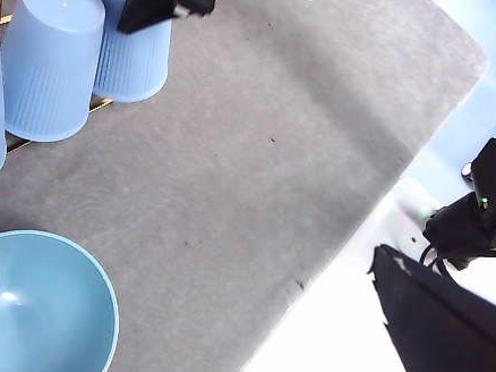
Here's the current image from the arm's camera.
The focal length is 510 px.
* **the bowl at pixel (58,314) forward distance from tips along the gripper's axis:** 19.8 cm
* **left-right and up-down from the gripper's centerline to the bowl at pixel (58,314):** left 9.2 cm, down 17.6 cm
